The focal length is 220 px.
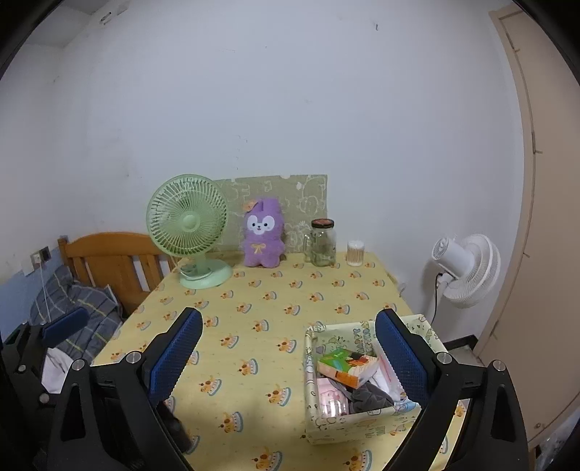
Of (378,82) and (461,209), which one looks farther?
(461,209)

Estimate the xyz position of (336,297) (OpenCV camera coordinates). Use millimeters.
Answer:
(121, 122, 538)

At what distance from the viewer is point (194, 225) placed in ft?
1.64

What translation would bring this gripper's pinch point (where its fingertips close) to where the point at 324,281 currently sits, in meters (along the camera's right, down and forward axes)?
(0.099, 0.056, 0.485)

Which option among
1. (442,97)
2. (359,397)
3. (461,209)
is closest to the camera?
(359,397)

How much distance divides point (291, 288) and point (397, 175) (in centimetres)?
53.7

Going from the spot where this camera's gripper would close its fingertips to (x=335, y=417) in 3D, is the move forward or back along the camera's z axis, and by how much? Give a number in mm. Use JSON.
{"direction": "forward", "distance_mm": 43}

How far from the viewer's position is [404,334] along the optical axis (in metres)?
0.09

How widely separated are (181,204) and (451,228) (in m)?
0.97

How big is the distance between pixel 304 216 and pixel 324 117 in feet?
1.15

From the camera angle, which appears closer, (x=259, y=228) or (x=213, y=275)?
(x=213, y=275)

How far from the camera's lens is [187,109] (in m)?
0.62

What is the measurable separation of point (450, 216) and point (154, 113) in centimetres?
123.9

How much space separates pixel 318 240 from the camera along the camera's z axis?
68.0 cm

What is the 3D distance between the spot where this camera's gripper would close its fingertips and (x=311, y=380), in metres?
0.15

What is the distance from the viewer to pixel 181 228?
48.8 centimetres

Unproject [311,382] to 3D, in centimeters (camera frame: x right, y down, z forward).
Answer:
(2.6, 15.0, 21.9)

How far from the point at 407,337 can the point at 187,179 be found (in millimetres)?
522

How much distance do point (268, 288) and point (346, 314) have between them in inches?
8.81

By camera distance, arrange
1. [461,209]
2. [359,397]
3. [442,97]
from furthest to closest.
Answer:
[461,209]
[442,97]
[359,397]

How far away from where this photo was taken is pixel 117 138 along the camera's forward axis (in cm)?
64.9

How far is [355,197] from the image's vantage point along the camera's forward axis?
733 mm

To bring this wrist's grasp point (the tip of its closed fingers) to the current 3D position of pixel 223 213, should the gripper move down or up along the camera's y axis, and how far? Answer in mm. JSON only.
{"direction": "up", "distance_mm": 126}

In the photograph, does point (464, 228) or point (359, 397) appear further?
point (464, 228)

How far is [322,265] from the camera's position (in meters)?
0.70

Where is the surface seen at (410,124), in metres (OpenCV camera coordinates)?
(0.436, -0.443, 0.620)

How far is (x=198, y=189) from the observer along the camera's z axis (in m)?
0.49
